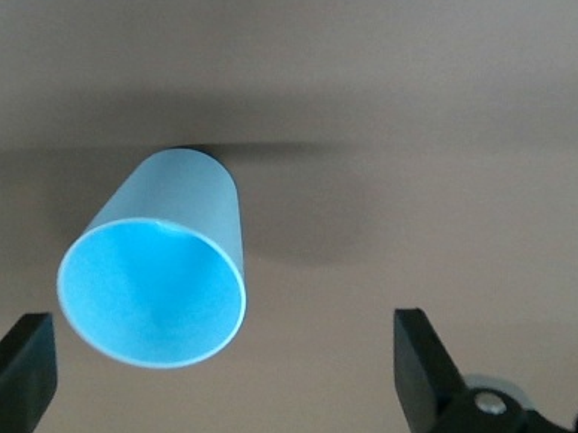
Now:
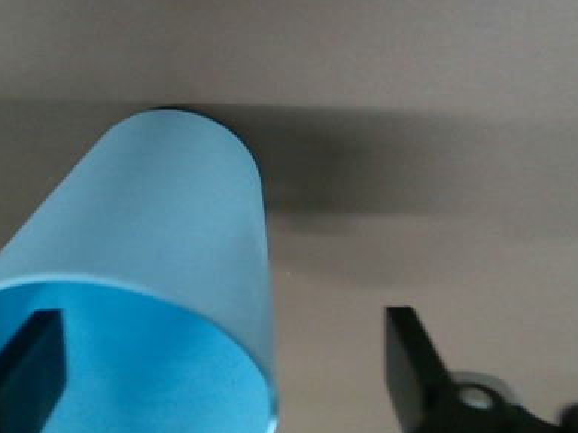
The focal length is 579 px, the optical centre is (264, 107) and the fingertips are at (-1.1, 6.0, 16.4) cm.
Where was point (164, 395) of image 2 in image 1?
[183, 317]
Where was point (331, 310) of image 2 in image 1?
[290, 285]
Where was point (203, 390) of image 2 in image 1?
[205, 311]
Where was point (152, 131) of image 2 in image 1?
[169, 160]
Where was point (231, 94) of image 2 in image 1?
[222, 135]
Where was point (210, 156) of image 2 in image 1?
[208, 172]
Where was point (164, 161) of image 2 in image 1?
[180, 173]
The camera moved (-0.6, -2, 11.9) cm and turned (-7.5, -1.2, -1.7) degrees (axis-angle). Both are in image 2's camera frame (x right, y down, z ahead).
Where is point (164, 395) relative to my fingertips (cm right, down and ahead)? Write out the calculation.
In image 1: (183, 317)
Lens distortion: small
Without the rotation = (183, 317) rotated by (7.5, 1.2, 1.7) degrees = (193, 232)
Shift in y = 232 - 395 = -163 px
Pixels from centre = 232 - 107 = 125 px
Depth = (focal length * move down - pixels from centre * move ahead) / shift = (579 * (-2) - 125 * 11.9) / (-163) = (-1158 - 1487.5) / (-163) = -2645.5 / (-163) = 16.2 cm
Right of the camera = (x - centre x) * depth / focal length = (164 - 264) * 16.2 / 579 = -2.8 cm
Down from the camera = (y - centre y) * depth / focal length = (395 - 107) * 16.2 / 579 = 8.1 cm
From the fingertips = (right, down, depth) - fingertips = (-2.8, 8.1, 16.2) - (-1.1, 6.0, 16.4) = (-1.7, 2.1, -0.2) cm
Would the fingertips close on that exact spot? no
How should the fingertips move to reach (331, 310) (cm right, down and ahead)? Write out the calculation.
In image 1: (290, 285)
Lens distortion: small
Without the rotation = (290, 285) rotated by (7.5, 1.2, 1.7) degrees = (297, 206)
Shift in y = 206 - 310 = -104 px
Pixels from centre = 206 - 107 = 99 px
Depth = (focal length * move down - pixels from centre * move ahead) / shift = (579 * (-2) - 99 * 11.9) / (-104) = (-1158 - 1178.1) / (-104) = -2336.1 / (-104) = 22.5 cm
Right of the camera = (x - centre x) * depth / focal length = (331 - 264) * 22.5 / 579 = 2.6 cm
Down from the camera = (y - centre y) * depth / focal length = (310 - 107) * 22.5 / 579 = 7.9 cm
From the fingertips = (right, down, depth) - fingertips = (2.6, 7.9, 22.5) - (-1.1, 6.0, 16.4) = (3.7, 1.9, 6.1) cm
Would the fingertips close on that exact spot? no
